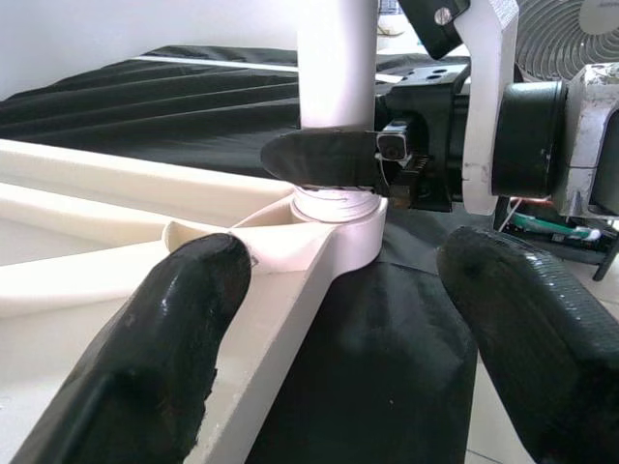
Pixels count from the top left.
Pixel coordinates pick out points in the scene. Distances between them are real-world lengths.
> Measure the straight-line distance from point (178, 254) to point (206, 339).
Somewhere around 0.7 inches.
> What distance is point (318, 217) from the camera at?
9.3 inches.
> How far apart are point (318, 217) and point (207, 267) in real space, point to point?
It's about 6.3 inches.
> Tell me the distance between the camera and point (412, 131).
6.3 inches from the camera.
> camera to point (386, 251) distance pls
Its depth is about 11.3 inches.
